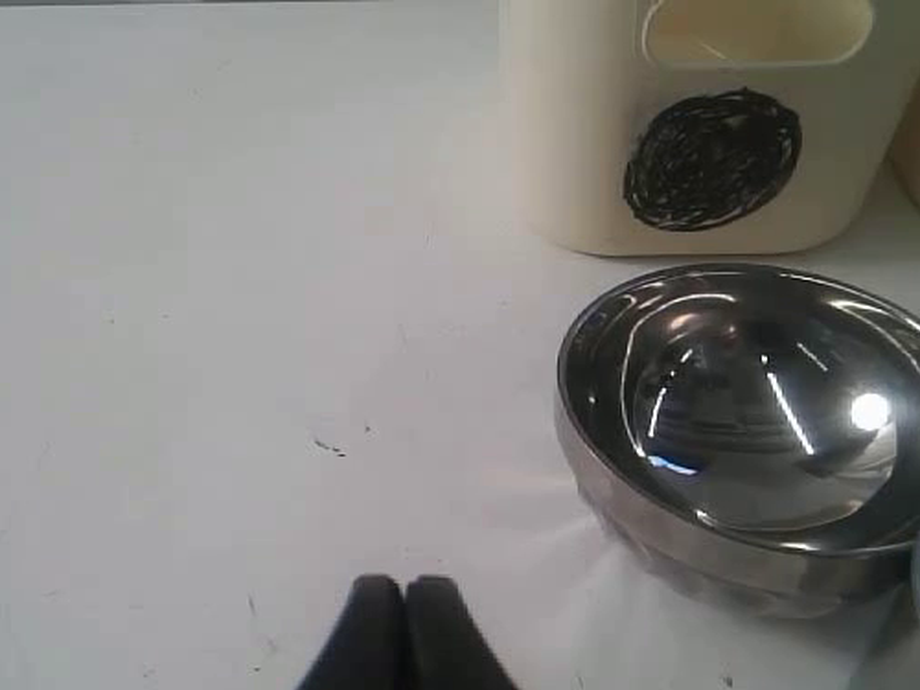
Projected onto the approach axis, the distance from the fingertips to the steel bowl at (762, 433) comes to 14.2 cm.
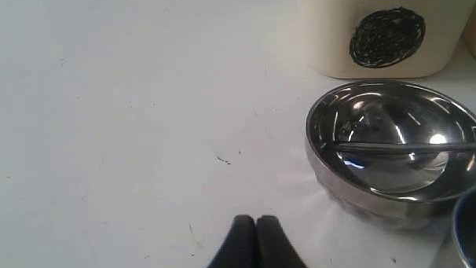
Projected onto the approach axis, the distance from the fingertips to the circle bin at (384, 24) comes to 25.8 cm.
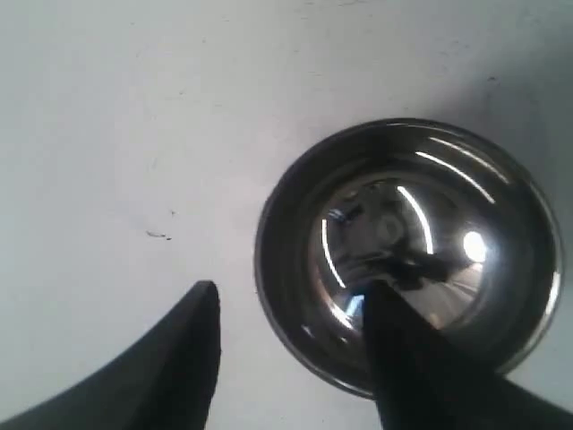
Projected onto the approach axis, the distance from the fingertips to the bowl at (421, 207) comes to 7.2 cm.
